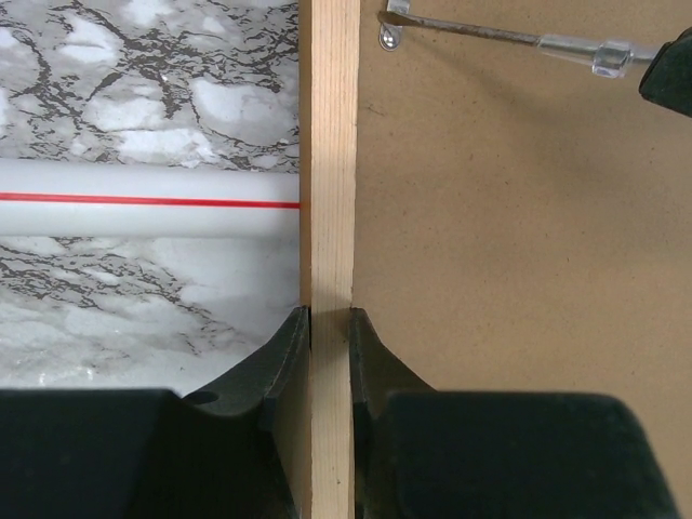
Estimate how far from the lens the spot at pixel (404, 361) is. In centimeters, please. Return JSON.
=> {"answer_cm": 17.0}
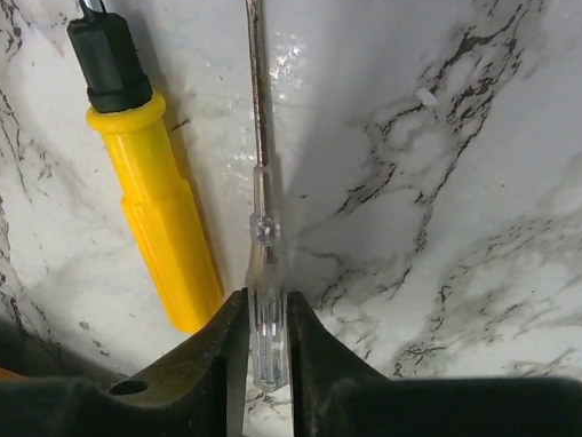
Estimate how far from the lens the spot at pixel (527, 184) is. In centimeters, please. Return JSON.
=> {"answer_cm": 10.6}
